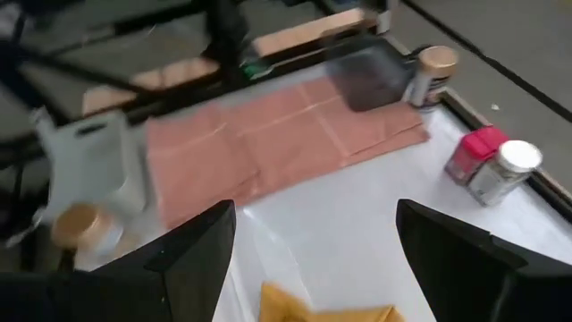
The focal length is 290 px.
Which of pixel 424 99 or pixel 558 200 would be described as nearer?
pixel 558 200

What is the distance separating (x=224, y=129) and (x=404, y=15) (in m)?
2.445

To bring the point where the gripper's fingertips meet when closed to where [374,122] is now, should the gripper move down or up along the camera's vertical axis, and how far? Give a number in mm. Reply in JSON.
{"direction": "up", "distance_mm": 96}

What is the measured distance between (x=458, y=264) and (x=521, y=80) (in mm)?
2383

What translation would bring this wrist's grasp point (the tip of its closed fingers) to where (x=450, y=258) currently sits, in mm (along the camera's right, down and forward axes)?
(31, 6, -34)

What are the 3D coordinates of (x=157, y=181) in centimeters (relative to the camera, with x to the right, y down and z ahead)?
(-23.6, 3.3, 51.2)

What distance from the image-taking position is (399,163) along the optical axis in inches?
20.39

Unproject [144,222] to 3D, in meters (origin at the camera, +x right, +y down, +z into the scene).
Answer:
(-0.252, 0.102, 0.494)

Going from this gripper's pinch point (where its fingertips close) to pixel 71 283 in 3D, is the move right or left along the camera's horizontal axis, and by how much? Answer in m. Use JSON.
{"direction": "left", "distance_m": 0.039}

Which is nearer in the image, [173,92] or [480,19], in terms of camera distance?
[173,92]

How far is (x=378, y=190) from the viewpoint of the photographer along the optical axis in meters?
0.491

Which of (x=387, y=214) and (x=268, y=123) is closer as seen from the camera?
(x=387, y=214)

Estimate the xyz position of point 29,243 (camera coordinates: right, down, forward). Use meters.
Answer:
(-1.215, 0.376, 1.331)

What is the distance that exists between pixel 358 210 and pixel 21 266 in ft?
5.187

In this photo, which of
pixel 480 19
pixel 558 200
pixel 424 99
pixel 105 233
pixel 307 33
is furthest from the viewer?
pixel 480 19

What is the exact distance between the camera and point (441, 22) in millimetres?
2342

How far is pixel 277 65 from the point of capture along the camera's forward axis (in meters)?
0.699

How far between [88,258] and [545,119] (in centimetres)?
220.2

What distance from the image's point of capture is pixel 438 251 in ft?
0.265

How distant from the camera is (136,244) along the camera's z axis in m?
0.459

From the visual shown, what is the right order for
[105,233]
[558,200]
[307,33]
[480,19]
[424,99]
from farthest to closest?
[480,19] > [307,33] > [424,99] > [558,200] > [105,233]

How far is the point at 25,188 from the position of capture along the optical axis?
1452 mm

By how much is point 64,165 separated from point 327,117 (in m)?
0.508

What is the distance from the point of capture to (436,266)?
82mm

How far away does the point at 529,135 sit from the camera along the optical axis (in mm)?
1614

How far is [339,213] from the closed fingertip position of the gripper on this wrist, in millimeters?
374

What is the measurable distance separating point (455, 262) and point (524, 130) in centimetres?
203.4
